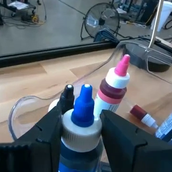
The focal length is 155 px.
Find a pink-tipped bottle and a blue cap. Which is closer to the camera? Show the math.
Pink-tipped bottle: at (114, 88), depth ≈ 19.5 cm
Blue cap: at (82, 103), depth ≈ 8.7 cm
Comparison: 8.7 < 19.5
Closer: blue cap
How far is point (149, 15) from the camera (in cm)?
326.3
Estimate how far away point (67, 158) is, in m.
0.10
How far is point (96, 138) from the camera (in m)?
0.09
